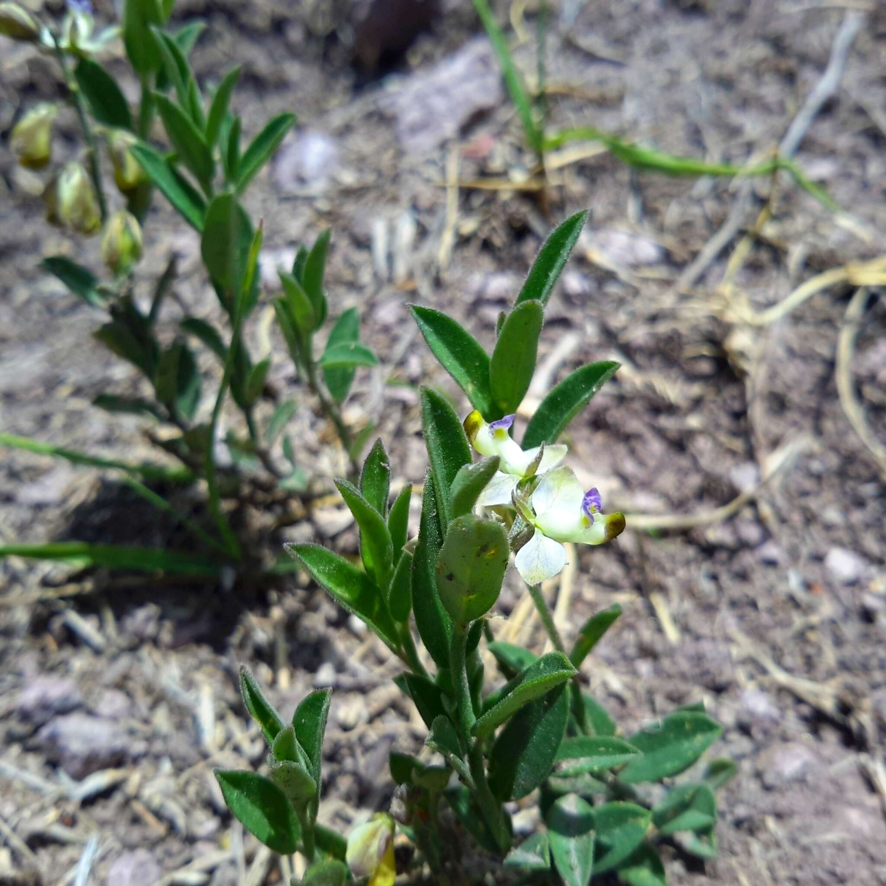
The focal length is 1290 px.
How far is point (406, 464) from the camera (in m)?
0.22
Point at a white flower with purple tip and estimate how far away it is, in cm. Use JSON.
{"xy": [562, 524], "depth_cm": 12.4}
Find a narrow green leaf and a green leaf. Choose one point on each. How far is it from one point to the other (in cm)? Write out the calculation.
Narrow green leaf: pixel (442, 448), depth ≈ 12.8 cm
Green leaf: pixel (426, 582), depth ≈ 13.3 cm
Gap across the image ≈ 1.4 cm
Depth gap = 13.3 − 12.8 = 0.5 cm
Distance = √(gap across the image² + depth gap²) = √(1.4² + 0.5²) = 1.5 cm
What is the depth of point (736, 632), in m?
0.20
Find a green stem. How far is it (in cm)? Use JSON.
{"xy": [84, 127], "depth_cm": 17.2}
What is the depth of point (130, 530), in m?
0.21
